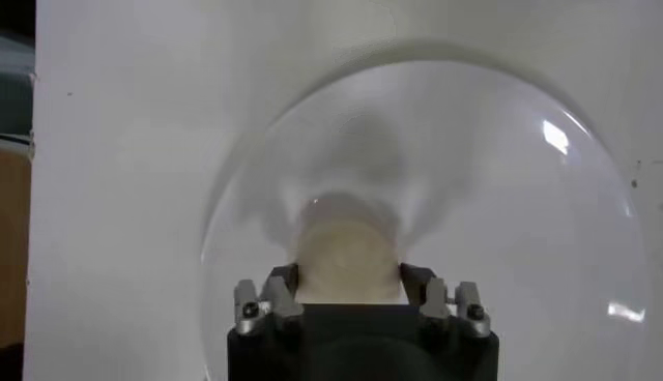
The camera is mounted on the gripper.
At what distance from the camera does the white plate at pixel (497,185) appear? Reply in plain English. Relative to the camera, the white plate at pixel (497,185) sits at a depth of 25.0 cm.
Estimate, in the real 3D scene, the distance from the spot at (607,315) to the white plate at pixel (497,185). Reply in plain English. The real-world distance between the spot at (607,315) and the white plate at pixel (497,185) is approximately 14.4 cm.
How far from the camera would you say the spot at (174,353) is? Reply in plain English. The spot at (174,353) has a depth from the camera of 24.4 cm.
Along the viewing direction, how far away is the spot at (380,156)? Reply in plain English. Relative to the camera, the spot at (380,156) sits at a depth of 23.7 cm.
